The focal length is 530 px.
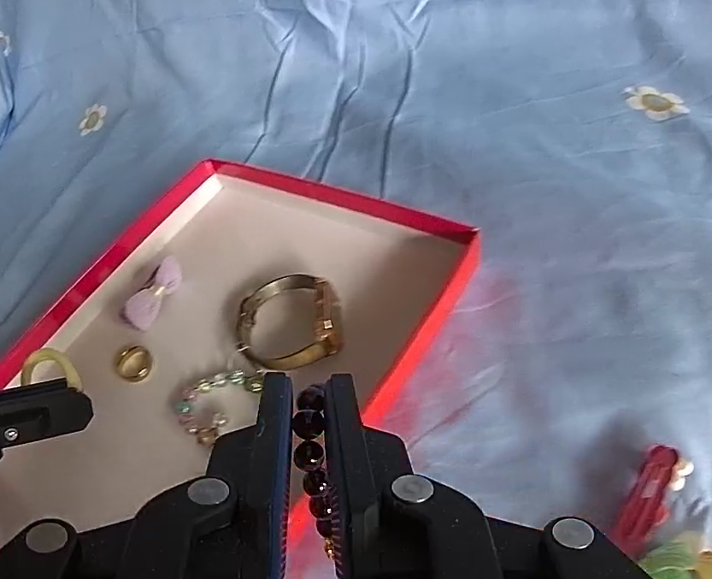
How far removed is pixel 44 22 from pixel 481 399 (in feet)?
2.347

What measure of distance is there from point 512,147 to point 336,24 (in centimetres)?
22.1

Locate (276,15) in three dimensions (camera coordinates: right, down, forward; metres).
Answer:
(-0.072, -0.261, 0.450)

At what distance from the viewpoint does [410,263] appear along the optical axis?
0.957 feet

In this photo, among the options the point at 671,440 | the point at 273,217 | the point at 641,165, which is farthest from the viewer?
the point at 273,217

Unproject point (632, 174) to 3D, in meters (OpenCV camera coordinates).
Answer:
(0.167, -0.065, 0.279)

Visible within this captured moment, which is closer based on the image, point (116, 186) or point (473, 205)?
point (473, 205)

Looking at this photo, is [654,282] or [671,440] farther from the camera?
[654,282]

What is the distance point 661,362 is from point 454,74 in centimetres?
28.2

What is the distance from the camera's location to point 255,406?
25.5 centimetres

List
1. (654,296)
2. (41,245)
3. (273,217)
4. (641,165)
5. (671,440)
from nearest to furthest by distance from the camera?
(671,440) < (654,296) < (641,165) < (273,217) < (41,245)

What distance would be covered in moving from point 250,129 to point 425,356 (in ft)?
0.980

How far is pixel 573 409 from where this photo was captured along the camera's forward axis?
8.48 inches

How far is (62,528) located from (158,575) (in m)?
0.020

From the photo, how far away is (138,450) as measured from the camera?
0.251 metres

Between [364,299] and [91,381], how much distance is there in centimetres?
17.1

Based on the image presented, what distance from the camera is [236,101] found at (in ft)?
1.557

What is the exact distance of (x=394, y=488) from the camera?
0.082m

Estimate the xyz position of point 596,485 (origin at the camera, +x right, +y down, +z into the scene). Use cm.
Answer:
(10.0, 8.1, 19.0)

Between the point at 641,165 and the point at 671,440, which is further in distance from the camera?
the point at 641,165

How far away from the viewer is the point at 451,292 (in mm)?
255

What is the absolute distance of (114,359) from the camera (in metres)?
0.293

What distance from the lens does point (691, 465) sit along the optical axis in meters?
0.178
